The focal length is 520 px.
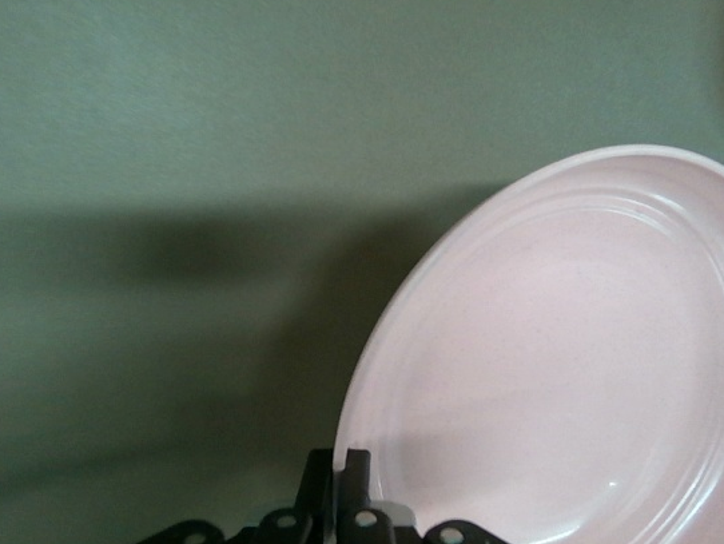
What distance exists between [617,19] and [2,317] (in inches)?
11.59

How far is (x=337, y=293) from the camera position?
0.737 feet

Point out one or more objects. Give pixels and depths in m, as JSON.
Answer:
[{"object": "pink plate", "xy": [580, 373], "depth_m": 0.178}]

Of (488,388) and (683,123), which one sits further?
(683,123)

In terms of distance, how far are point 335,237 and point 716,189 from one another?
13.5 centimetres

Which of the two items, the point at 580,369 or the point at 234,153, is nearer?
the point at 580,369

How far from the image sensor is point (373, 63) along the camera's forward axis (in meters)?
0.212

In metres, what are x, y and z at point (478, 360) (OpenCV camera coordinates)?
(0.037, 0.028, 0.165)

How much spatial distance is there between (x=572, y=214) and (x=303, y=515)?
113mm

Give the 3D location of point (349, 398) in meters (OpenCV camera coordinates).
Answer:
(-0.004, 0.036, 0.146)

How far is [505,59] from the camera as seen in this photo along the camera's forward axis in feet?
0.764

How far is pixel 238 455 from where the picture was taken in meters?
0.222

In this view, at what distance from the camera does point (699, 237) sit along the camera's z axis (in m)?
0.166

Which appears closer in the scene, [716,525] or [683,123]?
[716,525]

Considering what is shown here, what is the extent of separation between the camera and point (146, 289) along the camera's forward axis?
0.646 ft

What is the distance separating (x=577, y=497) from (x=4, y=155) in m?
0.235

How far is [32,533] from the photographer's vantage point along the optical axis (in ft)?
0.649

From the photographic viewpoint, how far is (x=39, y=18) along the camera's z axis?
0.559ft
